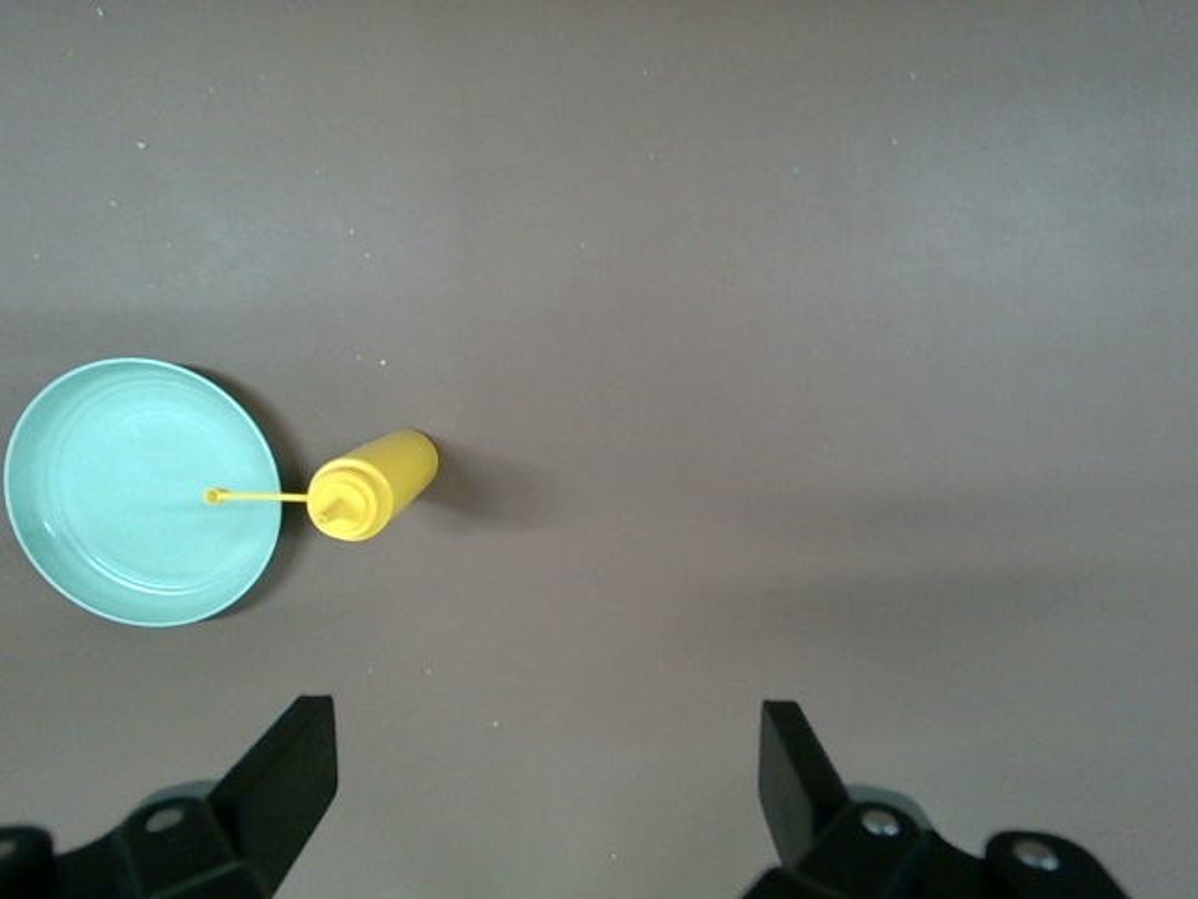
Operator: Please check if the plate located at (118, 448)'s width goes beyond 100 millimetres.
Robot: yes
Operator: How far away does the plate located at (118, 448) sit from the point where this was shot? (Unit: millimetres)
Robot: 533
